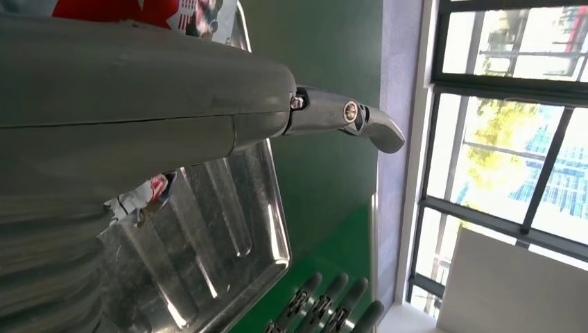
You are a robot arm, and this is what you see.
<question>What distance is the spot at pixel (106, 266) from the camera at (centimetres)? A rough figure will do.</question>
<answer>24 cm</answer>
